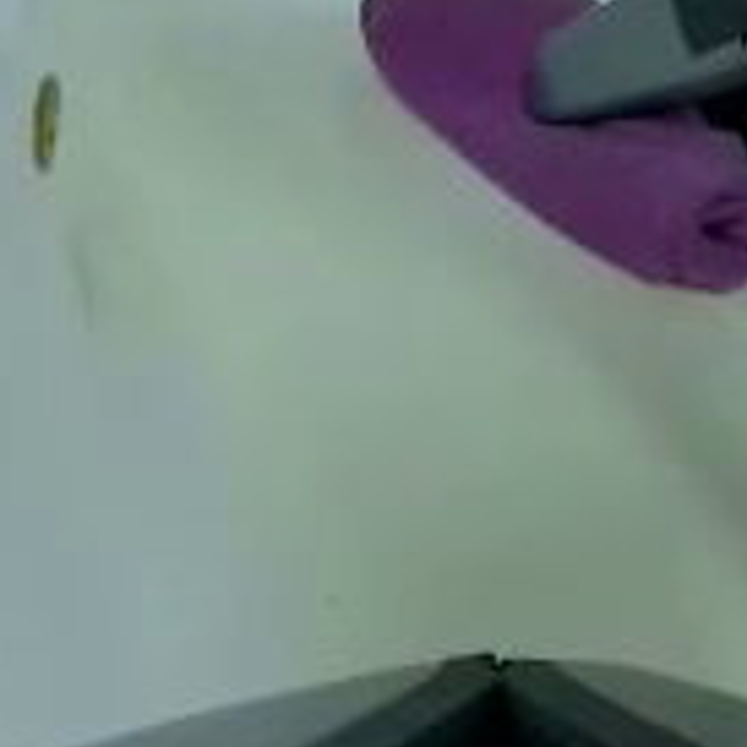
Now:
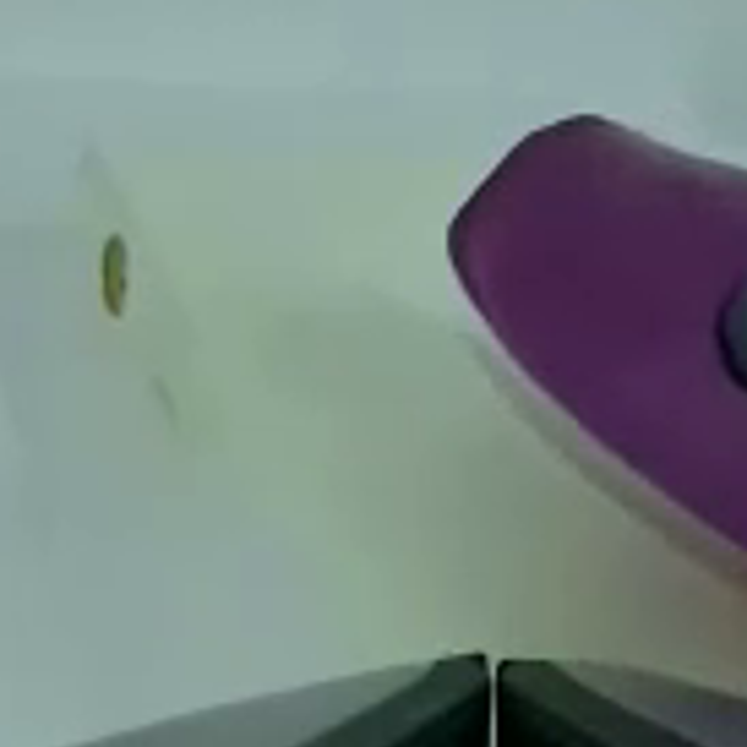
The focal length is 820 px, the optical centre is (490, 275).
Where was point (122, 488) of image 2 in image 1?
[33, 365]
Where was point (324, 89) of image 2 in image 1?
out of view
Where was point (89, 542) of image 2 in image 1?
out of view
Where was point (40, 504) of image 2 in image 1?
out of view
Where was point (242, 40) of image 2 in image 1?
out of view
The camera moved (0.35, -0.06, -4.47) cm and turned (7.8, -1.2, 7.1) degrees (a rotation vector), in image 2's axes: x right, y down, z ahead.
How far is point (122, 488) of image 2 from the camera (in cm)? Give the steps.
Match in image 1: (33, 365)
Lens distortion: too large to triangulate
Estimated depth ≈ 25.5 cm
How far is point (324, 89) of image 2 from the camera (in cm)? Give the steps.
Match in image 1: out of view, so can't triangulate
Estimated depth ≈ 69.2 cm
